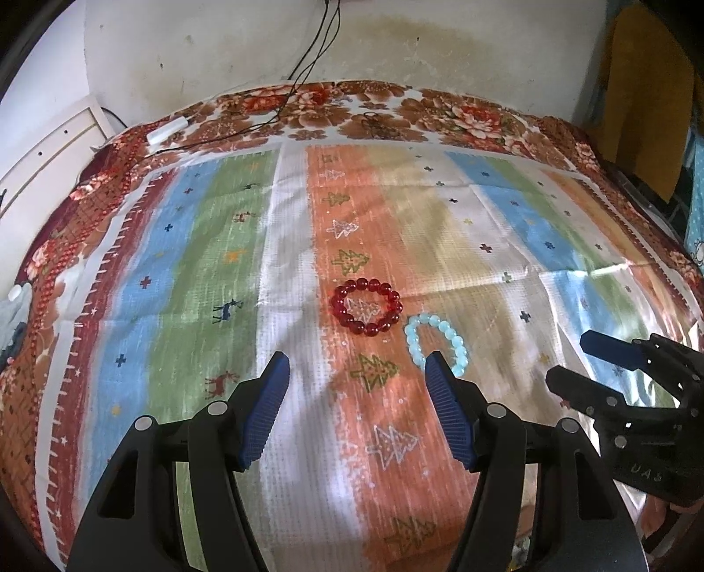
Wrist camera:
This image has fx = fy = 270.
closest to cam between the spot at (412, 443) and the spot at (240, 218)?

The spot at (412, 443)

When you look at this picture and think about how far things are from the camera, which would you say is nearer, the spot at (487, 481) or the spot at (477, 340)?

The spot at (487, 481)

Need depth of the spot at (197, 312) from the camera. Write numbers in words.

Two hundred fifty-six millimetres

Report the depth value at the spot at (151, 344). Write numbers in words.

Two hundred twenty-five millimetres

